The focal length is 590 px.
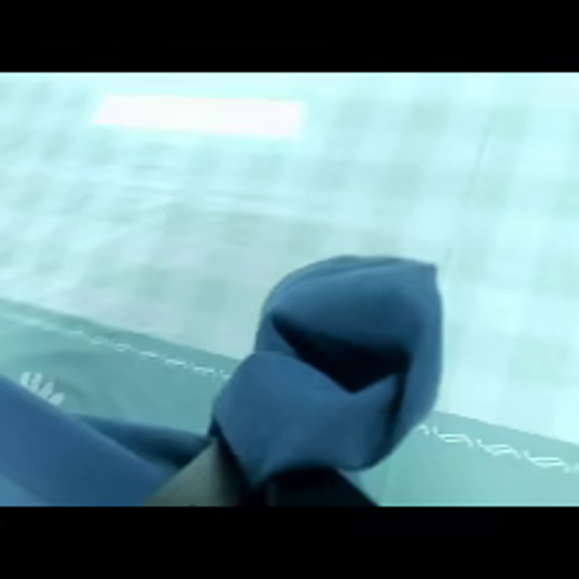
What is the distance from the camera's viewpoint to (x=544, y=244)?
1.708ft

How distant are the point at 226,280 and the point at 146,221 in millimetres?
126

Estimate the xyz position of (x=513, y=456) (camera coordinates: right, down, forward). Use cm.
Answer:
(20.7, 10.7, 47.0)

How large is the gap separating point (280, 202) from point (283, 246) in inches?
2.02

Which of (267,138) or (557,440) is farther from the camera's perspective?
(267,138)

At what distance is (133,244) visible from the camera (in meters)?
0.656

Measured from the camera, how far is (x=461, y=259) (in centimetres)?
54.3

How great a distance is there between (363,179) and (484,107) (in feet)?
0.449

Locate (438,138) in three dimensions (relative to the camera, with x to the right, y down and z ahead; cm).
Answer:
(18.5, -18.2, 58.9)

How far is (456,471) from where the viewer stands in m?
0.480

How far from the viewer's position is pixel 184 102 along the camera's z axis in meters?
0.699

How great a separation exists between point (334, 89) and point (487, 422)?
38.1 centimetres

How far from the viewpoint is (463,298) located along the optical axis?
0.529 m

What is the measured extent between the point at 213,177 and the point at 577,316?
1.255ft

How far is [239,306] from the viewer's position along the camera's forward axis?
1.953ft

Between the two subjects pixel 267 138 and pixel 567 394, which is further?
pixel 267 138

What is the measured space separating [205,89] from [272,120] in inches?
3.91

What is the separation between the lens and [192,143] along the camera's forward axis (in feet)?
2.213

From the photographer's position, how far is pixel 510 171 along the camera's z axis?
55.3 centimetres

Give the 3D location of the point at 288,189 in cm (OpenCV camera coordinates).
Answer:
(3.9, -13.9, 62.2)
